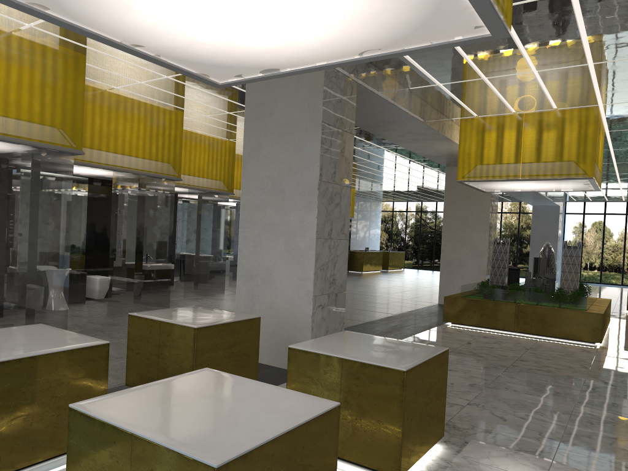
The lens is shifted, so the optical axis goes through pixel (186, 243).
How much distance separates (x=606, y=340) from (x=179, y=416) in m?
15.4

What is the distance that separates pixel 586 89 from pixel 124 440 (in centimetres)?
1316

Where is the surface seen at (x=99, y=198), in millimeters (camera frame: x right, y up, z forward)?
(-2844, 1473, 17109)

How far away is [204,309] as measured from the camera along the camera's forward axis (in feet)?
27.2

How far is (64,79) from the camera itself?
1042 cm

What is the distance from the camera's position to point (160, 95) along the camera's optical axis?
1379 cm

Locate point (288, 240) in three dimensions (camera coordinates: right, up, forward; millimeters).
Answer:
(1817, 60, 9348)

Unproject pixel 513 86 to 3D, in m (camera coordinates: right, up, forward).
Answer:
(7.19, 3.45, 11.52)

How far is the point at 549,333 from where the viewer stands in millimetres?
13606

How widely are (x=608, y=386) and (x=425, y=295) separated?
14.7 m

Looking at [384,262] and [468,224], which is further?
[384,262]

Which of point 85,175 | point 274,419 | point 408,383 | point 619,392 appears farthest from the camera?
point 85,175

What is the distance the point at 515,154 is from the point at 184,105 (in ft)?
29.3

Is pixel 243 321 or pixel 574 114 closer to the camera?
pixel 243 321

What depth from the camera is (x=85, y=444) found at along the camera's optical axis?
3.47 m

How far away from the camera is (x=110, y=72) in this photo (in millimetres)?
11944

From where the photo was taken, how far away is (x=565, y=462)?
5.85 meters

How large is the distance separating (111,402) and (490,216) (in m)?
19.9

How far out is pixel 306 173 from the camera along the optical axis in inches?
360

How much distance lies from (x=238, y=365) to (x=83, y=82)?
6678mm

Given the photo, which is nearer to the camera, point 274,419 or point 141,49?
point 274,419

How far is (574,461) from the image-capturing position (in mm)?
5893

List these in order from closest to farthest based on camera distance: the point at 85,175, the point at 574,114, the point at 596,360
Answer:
the point at 596,360, the point at 574,114, the point at 85,175
